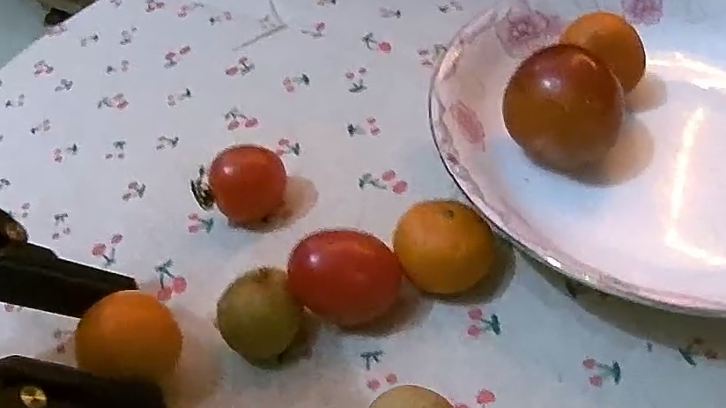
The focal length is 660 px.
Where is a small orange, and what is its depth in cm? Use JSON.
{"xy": [608, 47], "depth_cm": 22.4}
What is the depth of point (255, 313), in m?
0.191
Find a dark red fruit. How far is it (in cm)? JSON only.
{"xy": [564, 108], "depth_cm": 20.4}
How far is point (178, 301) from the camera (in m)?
0.220
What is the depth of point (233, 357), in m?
0.205
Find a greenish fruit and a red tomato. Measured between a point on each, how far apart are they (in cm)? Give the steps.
Greenish fruit: pixel (260, 313), depth ≈ 19.1 cm
Red tomato: pixel (344, 278), depth ≈ 19.0 cm
Gap across the image ≈ 2.8 cm
Depth gap = 19.1 − 19.0 = 0.1 cm
Straight-line distance = √(gap across the image² + depth gap²) = √(2.8² + 0.1²) = 2.8 cm
